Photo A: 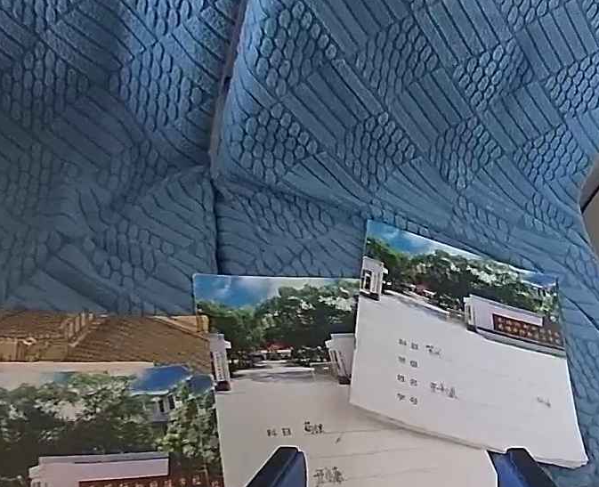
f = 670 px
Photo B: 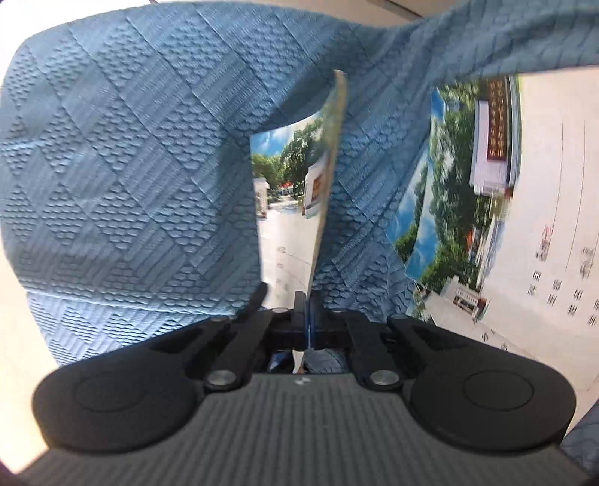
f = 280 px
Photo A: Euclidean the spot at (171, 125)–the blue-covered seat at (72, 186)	92 millimetres
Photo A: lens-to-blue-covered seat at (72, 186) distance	478 millimetres
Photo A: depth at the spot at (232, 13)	460 millimetres
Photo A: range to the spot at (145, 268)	461 millimetres
